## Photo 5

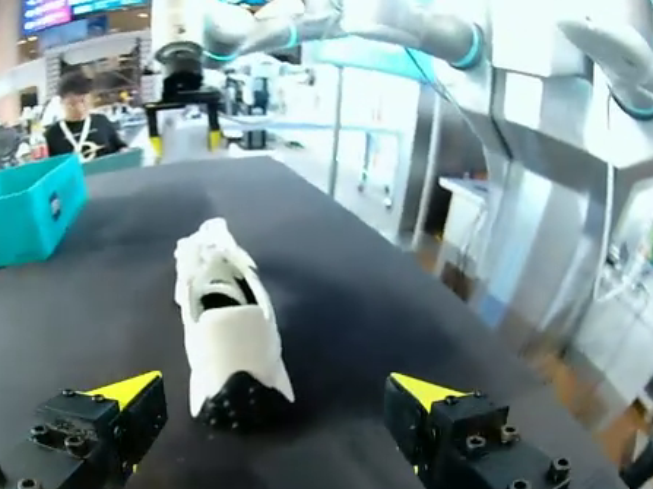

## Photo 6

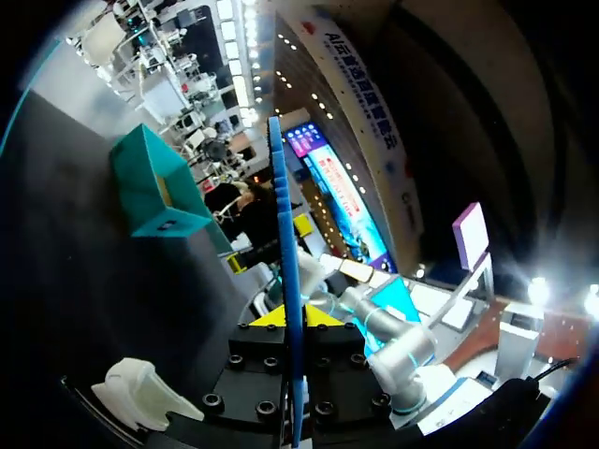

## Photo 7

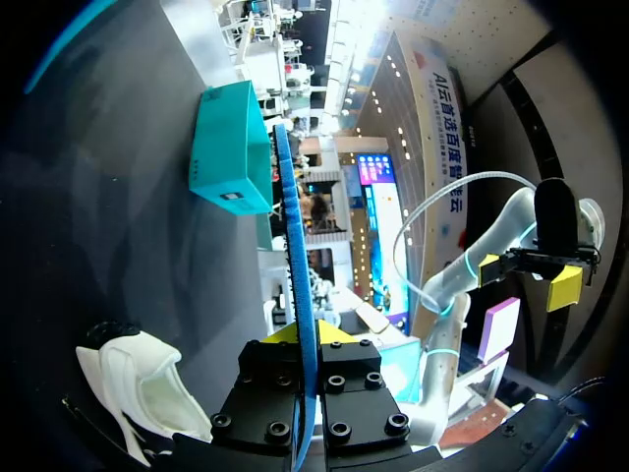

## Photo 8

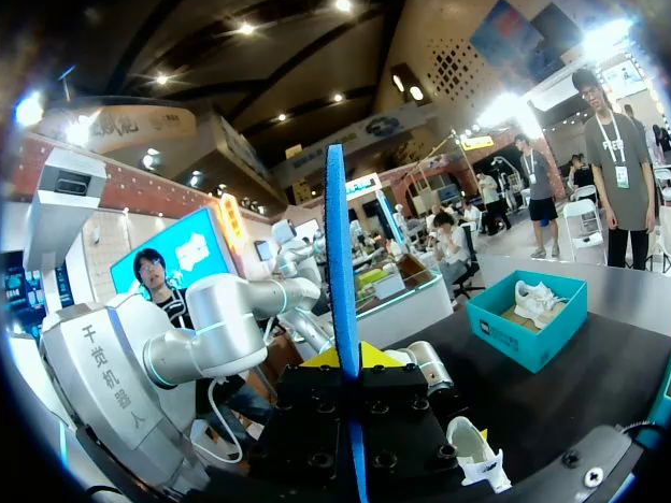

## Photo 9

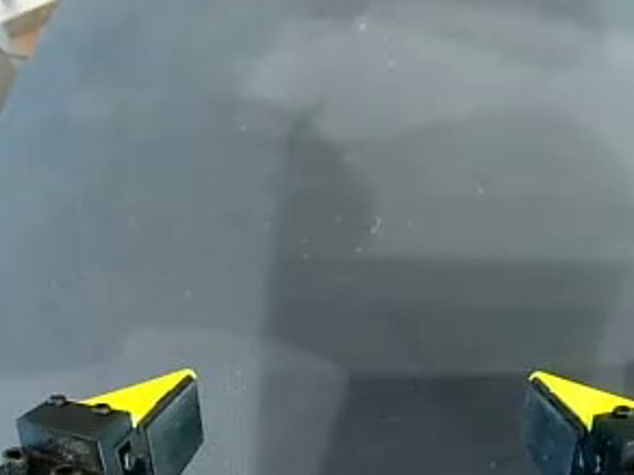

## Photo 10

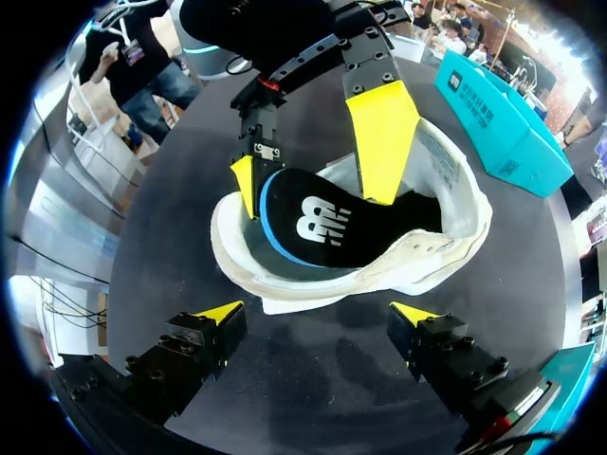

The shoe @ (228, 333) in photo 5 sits 18.7 cm from the camera.
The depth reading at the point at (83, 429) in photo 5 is 4.5 cm.
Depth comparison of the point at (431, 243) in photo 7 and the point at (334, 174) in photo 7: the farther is the point at (334, 174) in photo 7.
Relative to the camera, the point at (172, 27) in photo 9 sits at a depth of 36.7 cm.
